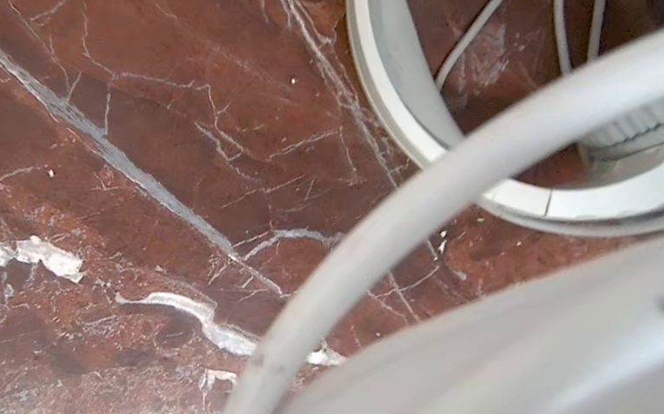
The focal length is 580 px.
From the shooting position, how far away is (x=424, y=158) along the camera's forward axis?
0.241 m

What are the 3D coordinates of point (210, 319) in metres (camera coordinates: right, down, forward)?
(-0.059, 0.050, 0.266)

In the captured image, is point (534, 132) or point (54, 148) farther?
point (54, 148)

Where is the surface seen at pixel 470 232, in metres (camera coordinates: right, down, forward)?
(0.063, 0.012, 0.295)

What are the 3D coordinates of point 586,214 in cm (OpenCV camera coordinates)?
(9.1, 0.4, 23.9)

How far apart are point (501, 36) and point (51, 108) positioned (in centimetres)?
21.0

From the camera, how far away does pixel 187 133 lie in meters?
0.260

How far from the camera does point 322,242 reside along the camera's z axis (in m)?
0.278

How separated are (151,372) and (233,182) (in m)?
0.093

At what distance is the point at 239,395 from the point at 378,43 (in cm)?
18.1

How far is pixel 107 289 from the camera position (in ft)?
0.832

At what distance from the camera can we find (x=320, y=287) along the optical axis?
2.88 inches

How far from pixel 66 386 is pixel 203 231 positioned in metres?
0.094

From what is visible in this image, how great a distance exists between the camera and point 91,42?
248mm

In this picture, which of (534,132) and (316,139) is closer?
(534,132)

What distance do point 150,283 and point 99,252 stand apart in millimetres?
28

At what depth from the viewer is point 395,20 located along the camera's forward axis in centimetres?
23.9

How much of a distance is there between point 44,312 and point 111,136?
82mm

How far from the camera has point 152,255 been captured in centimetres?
25.8

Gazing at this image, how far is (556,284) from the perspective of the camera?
68 millimetres
